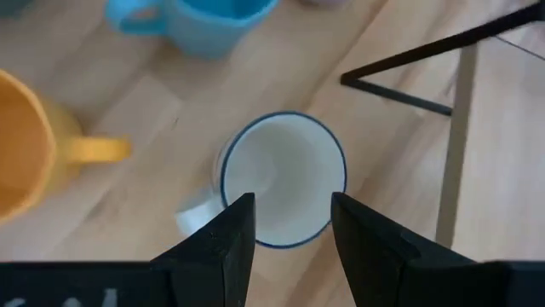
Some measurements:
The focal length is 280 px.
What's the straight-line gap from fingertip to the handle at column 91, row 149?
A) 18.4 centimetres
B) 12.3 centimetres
B) 12.3 centimetres
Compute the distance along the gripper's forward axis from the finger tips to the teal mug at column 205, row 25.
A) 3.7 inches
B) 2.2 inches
A) 3.7 inches
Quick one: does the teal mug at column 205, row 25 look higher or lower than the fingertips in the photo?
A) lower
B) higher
B) higher
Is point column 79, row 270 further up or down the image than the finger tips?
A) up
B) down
B) down
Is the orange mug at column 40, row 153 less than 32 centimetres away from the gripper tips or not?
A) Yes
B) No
A) Yes
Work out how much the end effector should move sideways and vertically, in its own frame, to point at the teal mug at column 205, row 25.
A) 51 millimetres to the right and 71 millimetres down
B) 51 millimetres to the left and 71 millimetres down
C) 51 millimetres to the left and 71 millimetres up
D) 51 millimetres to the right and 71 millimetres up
C) 51 millimetres to the left and 71 millimetres up
